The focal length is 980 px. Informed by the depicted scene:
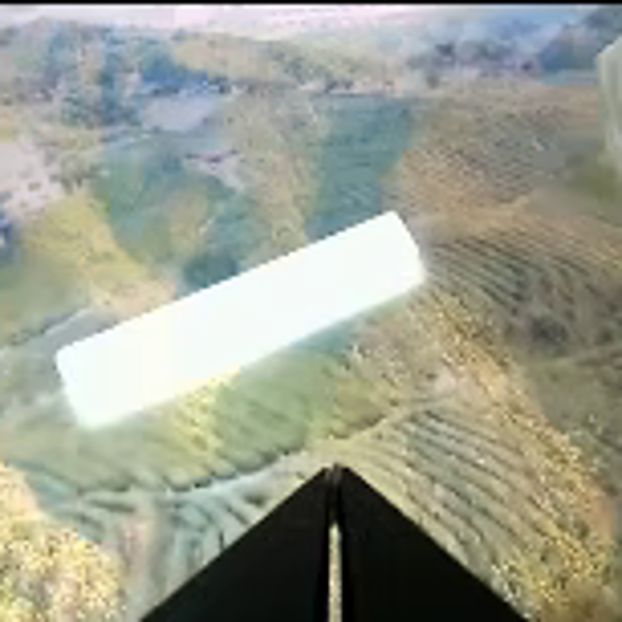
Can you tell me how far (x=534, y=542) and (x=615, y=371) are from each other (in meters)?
0.137

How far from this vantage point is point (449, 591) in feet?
0.408

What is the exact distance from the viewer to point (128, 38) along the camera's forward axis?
0.726 m

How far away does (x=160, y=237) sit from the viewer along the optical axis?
0.659 metres

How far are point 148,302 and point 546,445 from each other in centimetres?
27.2

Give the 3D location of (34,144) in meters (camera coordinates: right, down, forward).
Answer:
(-0.190, -0.114, 0.676)

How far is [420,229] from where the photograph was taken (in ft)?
2.261

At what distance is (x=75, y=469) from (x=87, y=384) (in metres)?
0.055

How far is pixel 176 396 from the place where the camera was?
0.610 meters

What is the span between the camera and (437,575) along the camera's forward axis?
12.8 centimetres

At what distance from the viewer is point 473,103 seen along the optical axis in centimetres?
74.5

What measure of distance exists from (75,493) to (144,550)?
0.054 meters

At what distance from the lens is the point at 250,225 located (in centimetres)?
67.2

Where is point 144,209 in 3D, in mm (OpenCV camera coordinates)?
(-113, -69, 667)

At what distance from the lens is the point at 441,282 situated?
670 mm

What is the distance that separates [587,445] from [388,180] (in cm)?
23.1

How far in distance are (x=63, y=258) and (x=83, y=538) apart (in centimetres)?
18.7

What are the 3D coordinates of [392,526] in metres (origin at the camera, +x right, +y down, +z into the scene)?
(0.012, 0.032, 0.142)
